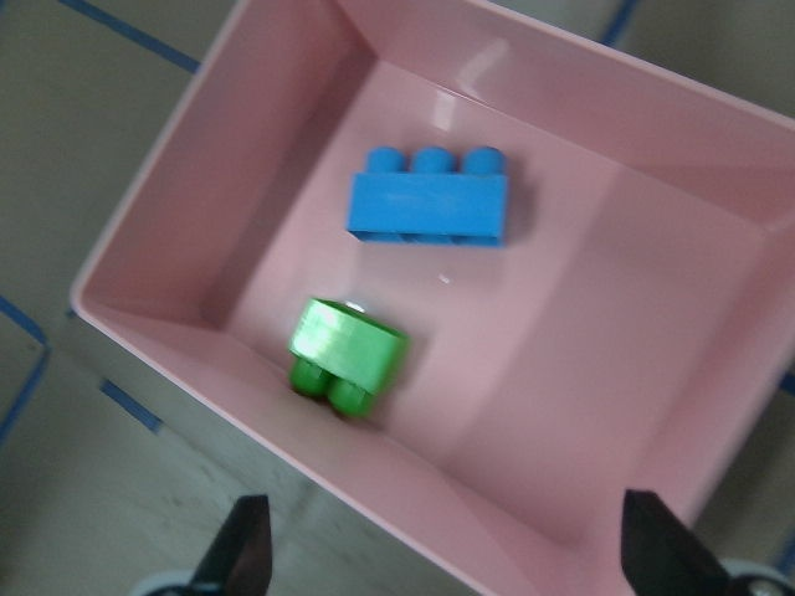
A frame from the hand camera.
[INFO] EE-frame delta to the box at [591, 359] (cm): right: 10.2, up: 0.1, forward: 18.5
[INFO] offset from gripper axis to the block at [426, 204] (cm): right: 0.3, up: 9.3
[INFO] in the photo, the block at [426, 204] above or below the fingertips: above
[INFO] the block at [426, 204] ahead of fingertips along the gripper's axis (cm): 19.6
